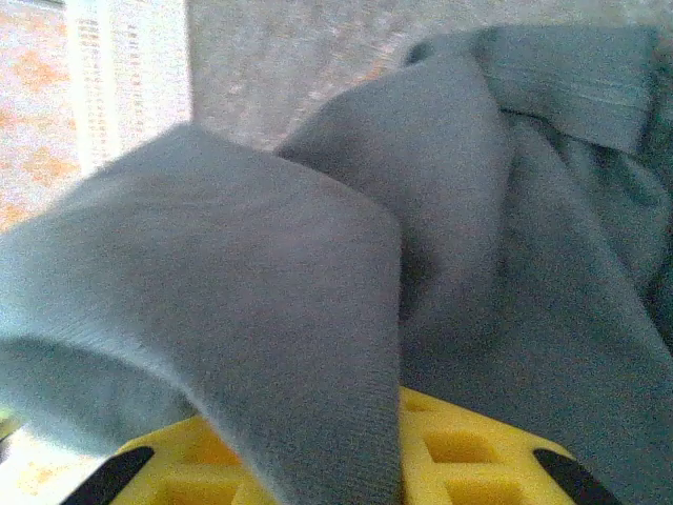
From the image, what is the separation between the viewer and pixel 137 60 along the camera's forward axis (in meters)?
0.660

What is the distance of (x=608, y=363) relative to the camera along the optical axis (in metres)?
0.149

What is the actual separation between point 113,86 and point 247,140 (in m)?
0.374

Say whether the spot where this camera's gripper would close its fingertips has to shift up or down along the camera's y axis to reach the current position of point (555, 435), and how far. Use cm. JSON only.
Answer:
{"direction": "down", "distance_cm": 3.0}

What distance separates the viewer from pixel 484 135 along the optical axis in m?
0.169

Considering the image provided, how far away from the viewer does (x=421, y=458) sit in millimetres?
62

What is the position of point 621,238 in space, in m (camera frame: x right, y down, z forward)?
(0.111, -0.004, 0.161)

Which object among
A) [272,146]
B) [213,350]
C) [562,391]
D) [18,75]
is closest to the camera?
[213,350]

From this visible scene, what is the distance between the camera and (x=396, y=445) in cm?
6.3

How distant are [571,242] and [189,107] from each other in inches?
19.62

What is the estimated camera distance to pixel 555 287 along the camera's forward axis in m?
0.161

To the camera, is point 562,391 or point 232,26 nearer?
point 562,391

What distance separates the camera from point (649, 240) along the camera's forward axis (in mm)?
155

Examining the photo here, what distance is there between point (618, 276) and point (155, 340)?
158 mm

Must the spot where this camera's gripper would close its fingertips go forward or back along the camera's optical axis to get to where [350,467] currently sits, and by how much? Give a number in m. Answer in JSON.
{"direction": "back", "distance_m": 0.036}

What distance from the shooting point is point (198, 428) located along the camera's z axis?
0.071 metres

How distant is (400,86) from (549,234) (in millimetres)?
90

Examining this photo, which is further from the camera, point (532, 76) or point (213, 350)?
point (532, 76)

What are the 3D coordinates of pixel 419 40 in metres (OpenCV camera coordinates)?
(0.047, -0.124, 0.243)

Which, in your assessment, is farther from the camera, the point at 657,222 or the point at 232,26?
the point at 232,26

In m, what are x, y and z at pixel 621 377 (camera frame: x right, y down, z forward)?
(0.101, 0.046, 0.146)

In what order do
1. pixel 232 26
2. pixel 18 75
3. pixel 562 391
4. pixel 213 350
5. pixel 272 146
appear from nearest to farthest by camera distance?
1. pixel 213 350
2. pixel 562 391
3. pixel 272 146
4. pixel 232 26
5. pixel 18 75

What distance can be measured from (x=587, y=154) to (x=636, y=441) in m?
0.111

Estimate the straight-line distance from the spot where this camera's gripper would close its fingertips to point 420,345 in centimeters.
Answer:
6.4

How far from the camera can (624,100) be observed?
0.518ft

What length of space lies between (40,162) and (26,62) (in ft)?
0.482

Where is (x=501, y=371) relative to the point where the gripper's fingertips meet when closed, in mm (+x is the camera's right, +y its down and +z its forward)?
(60, 11, 62)
